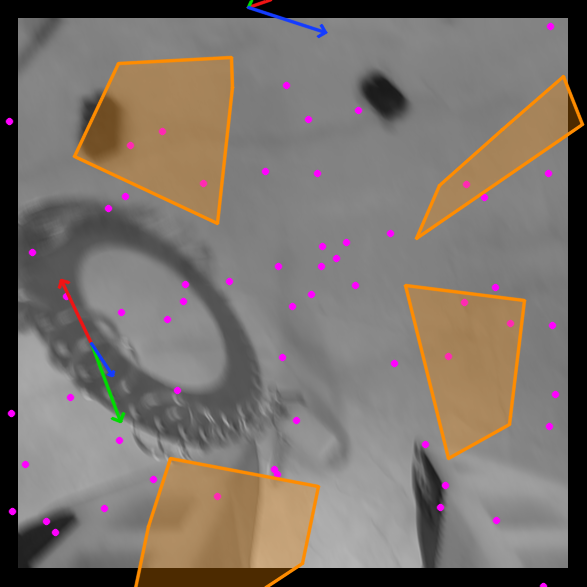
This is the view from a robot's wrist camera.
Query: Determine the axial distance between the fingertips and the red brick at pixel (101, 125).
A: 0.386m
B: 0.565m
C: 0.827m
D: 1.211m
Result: A: 0.386m
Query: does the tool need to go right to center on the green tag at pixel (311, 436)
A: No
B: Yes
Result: A: No
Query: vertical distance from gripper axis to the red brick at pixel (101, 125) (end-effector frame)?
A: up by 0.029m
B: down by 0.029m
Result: A: up by 0.029m
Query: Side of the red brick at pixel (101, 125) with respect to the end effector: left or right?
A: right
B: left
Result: B: left
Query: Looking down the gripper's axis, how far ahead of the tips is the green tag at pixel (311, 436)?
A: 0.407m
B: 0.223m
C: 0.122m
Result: C: 0.122m
